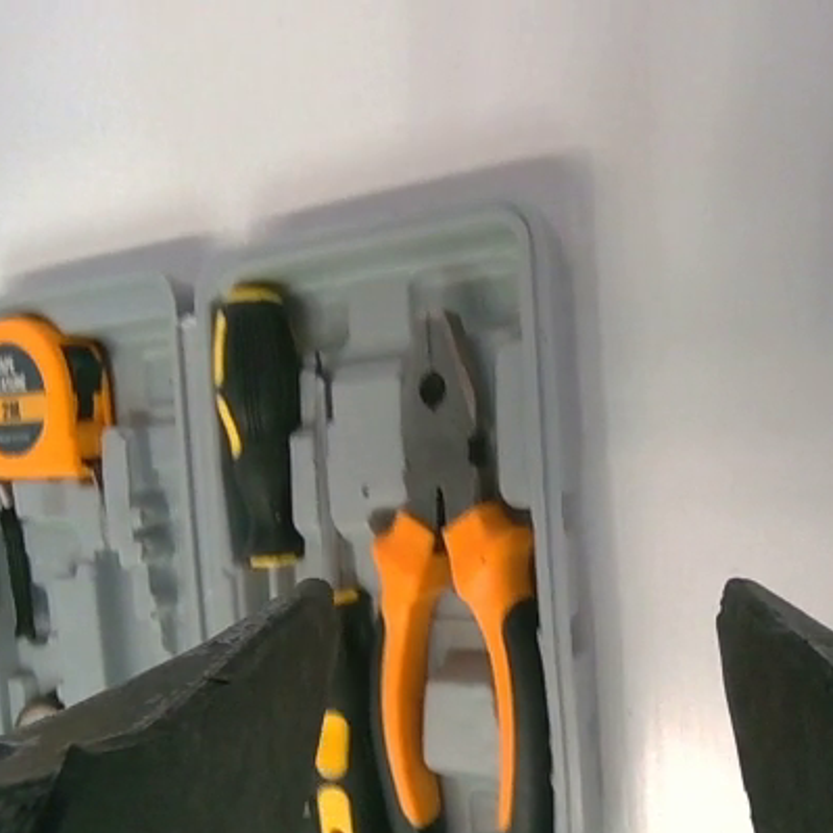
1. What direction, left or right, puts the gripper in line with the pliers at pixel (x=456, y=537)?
left
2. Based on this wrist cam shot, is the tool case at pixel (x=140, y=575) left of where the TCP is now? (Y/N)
Y
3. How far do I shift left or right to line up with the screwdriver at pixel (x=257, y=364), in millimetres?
80 left
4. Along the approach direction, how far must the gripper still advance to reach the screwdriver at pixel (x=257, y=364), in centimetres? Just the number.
10.4
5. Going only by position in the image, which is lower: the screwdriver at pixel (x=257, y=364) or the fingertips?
the fingertips
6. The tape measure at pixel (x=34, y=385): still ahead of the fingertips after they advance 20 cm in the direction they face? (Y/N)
N
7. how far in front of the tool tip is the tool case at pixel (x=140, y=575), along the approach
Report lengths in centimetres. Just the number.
7.8
